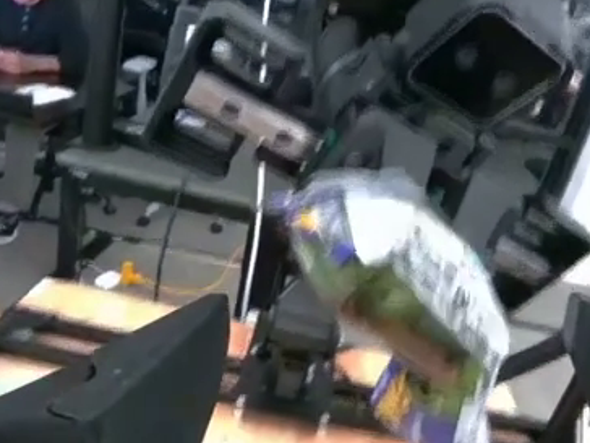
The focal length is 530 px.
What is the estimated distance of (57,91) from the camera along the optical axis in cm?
214.1

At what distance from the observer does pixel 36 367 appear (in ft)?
2.183

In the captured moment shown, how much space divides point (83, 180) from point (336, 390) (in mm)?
601

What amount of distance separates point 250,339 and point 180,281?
1900mm

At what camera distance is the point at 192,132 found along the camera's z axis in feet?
0.607

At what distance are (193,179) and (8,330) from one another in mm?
410

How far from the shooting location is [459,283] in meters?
0.120

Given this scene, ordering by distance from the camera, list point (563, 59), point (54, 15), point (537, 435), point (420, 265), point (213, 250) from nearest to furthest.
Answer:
point (420, 265) < point (563, 59) < point (537, 435) < point (54, 15) < point (213, 250)

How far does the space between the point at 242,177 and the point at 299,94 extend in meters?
0.851

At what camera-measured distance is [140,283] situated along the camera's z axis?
2501mm

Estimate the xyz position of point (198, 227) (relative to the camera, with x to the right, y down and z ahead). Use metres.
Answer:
(-0.580, 0.039, 3.246)

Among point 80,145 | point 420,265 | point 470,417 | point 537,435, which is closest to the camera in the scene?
point 420,265

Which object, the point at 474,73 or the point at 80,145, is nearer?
the point at 474,73

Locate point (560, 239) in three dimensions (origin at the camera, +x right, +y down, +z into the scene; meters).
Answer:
(0.110, 0.007, 0.210)

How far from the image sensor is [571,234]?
0.687 ft

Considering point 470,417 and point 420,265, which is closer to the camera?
point 420,265

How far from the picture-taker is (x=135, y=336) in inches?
3.31

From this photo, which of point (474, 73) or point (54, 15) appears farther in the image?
point (54, 15)

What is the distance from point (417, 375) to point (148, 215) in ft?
10.582

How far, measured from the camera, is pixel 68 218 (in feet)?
7.659

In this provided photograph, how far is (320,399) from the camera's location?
0.686 metres

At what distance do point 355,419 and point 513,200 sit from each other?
552mm

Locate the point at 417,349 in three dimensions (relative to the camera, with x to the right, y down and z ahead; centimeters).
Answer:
(3.0, 3.1, 12.7)
